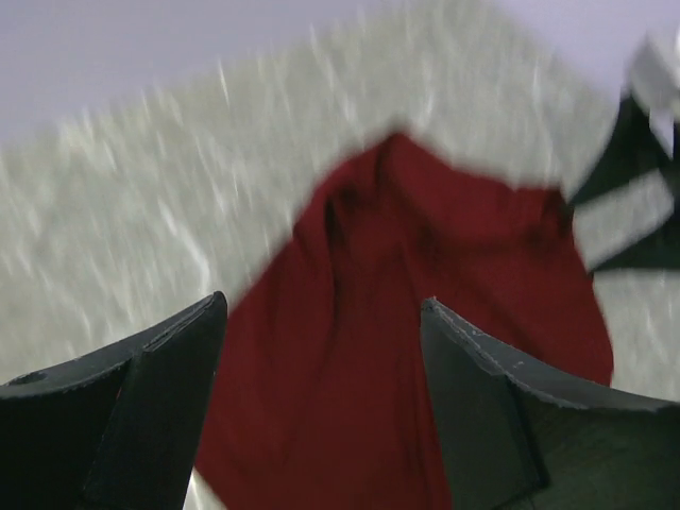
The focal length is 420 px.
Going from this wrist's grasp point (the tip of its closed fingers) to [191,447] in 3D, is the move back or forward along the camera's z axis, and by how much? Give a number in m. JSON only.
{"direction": "back", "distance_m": 0.032}

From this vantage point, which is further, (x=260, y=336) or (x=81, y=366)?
(x=260, y=336)

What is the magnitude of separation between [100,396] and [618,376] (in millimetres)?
511

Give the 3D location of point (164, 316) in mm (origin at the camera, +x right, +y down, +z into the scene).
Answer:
(-174, 58, 412)

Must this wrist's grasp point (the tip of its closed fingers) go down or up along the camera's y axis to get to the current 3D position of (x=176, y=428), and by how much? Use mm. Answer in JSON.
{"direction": "down", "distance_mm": 26}

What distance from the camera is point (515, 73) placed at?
64.6 centimetres

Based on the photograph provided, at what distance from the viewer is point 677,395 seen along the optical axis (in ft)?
1.435

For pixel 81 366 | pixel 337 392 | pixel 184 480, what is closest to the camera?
pixel 81 366

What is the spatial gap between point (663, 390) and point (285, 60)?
622 millimetres

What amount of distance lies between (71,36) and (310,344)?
0.410 meters

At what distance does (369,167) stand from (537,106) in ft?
1.039

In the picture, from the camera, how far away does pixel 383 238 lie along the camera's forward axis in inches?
18.63

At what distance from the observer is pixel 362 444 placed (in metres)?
0.378

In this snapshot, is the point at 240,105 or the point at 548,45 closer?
the point at 240,105

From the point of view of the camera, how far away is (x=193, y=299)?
42.4 cm

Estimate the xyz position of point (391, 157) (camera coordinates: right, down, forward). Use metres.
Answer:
(0.062, -0.118, 0.489)

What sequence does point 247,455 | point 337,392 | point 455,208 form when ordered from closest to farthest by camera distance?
point 247,455 < point 337,392 < point 455,208

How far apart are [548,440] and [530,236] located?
0.468 meters

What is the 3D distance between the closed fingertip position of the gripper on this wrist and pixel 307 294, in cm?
28.2

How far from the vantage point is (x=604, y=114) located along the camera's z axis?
2.059 feet

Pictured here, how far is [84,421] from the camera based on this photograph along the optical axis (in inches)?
2.70

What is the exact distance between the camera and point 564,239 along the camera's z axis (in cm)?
49.3

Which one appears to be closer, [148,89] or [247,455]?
[247,455]

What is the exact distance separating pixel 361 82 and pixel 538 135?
26.3 cm

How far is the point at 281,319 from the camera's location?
417 millimetres

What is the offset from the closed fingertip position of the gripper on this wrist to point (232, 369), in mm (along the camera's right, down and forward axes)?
(-94, 87, 242)

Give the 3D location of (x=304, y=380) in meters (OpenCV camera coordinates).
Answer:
(-0.032, 0.117, 0.395)
